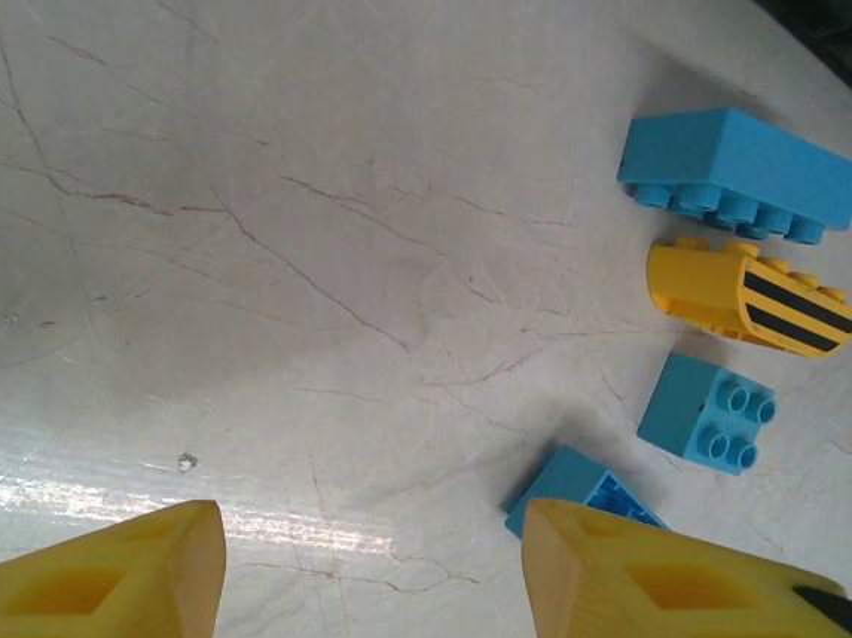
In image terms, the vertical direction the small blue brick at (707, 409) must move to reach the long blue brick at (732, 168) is up.
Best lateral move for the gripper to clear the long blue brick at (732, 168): left.
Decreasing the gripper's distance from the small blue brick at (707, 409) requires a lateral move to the right.
